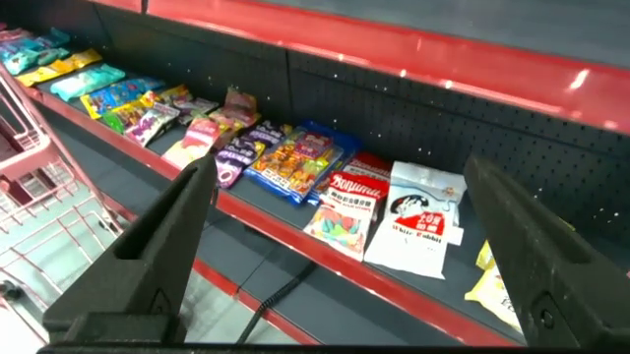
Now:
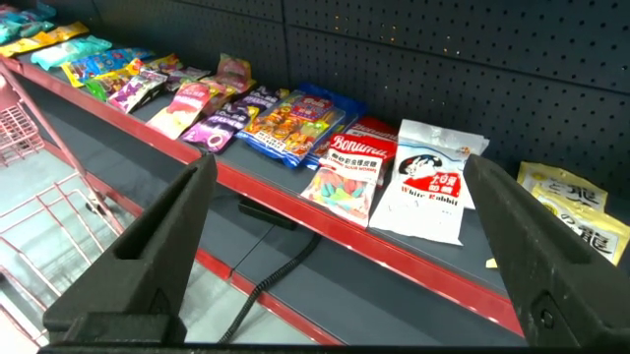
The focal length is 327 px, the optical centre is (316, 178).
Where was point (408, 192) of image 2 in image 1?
[398, 229]
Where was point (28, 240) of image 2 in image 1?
[46, 257]
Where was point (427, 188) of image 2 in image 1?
[415, 226]
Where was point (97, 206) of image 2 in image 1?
[110, 223]
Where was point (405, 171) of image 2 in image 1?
[395, 211]
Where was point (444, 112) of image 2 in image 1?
[432, 152]
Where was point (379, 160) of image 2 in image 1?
[373, 200]
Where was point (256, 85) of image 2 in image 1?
[261, 119]
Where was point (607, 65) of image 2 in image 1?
[568, 124]
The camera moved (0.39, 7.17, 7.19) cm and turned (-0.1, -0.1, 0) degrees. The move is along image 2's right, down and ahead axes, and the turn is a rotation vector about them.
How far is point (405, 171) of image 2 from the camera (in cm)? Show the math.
In image 1: (395, 211)
Lens distortion: small
Without the rotation = (395, 211) rotated by (0.1, 0.1, 0) degrees = (396, 210)
Shift in y = 210 − 171 = 39 px
Pixels from centre = 210 − 178 = 32 px
Depth = (focal length × move down − pixels from centre × move ahead) ÷ shift = (327 × 7.17 − 32 × 7.19) ÷ 39 = (2344.59 − 230.08) ÷ 39 = 2114.51 ÷ 39 = 54.2 cm
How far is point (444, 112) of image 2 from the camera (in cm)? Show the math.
In image 1: (432, 152)
Lens distortion: small
Without the rotation = (432, 152) rotated by (0.1, 0.1, 0) degrees = (433, 151)
Shift in y = 151 − 112 = 39 px
Pixels from centre = 151 − 178 = -27 px
Depth = (focal length × move down − pixels from centre × move ahead) ÷ shift = (327 × 7.17 − (-27) × 7.19) ÷ 39 = (2344.59 − (-194.13)) ÷ 39 = 2538.72 ÷ 39 = 65.1 cm
